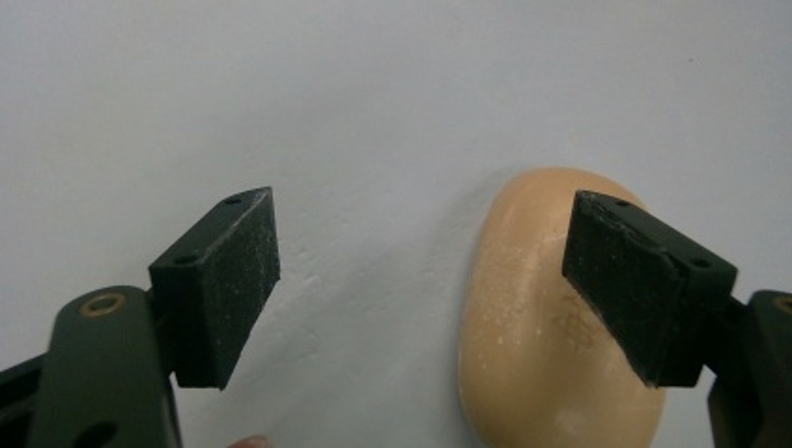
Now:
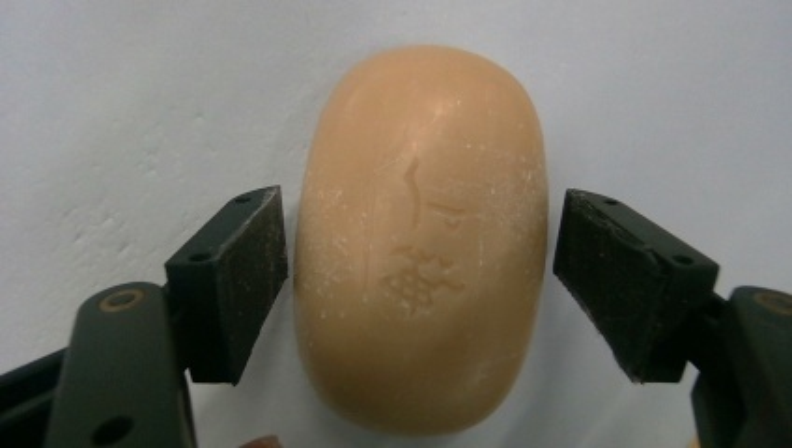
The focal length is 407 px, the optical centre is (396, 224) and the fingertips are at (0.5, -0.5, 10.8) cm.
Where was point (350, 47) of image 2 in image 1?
[503, 164]
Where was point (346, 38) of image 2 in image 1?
[501, 158]
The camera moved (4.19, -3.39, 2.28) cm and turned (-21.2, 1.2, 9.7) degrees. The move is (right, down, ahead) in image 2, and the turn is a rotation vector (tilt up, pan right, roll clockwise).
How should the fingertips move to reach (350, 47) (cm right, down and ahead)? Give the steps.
In image 1: (503, 164)
Lens distortion: small
Without the rotation = (503, 164) rotated by (21.2, -1.2, -9.7) degrees = (482, -26)
Disparity in x = 482 - 350 = 132 px
Pixels from centre = 482 - 396 = 86 px
Depth = (focal length * move right - pixels from centre * move ahead) / disparity = (407 * 4.19 - 86 * 2.28) / 132 = (1705.33 - 196.08) / 132 = 1509.25 / 132 = 11.4 cm
Right of the camera = (x - centre x) * depth / focal length = (350 - 396) * 11.4 / 407 = -1.3 cm
Down from the camera = (y - centre y) * depth / focal length = (47 - 224) * 11.4 / 407 = -5.0 cm
From the fingertips = (right, down, depth) - fingertips = (-1.3, -5.0, 11.4) - (0.5, -0.5, 10.8) = (-1.8, -4.5, 0.6) cm
Between the fingers? no
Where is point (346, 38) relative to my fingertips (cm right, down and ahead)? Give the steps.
In image 1: (501, 158)
Lens distortion: small
Without the rotation = (501, 158) rotated by (21.2, -1.2, -9.7) degrees = (479, -33)
Disparity in x = 479 - 346 = 133 px
Pixels from centre = 479 - 396 = 83 px
Depth = (focal length * move right - pixels from centre * move ahead) / disparity = (407 * 4.19 - 83 * 2.28) / 133 = (1705.33 - 189.24) / 133 = 1516.09 / 133 = 11.4 cm
Right of the camera = (x - centre x) * depth / focal length = (346 - 396) * 11.4 / 407 = -1.4 cm
Down from the camera = (y - centre y) * depth / focal length = (38 - 224) * 11.4 / 407 = -5.2 cm
From the fingertips = (right, down, depth) - fingertips = (-1.4, -5.2, 11.4) - (0.5, -0.5, 10.8) = (-1.9, -4.7, 0.6) cm
Between the fingers? no
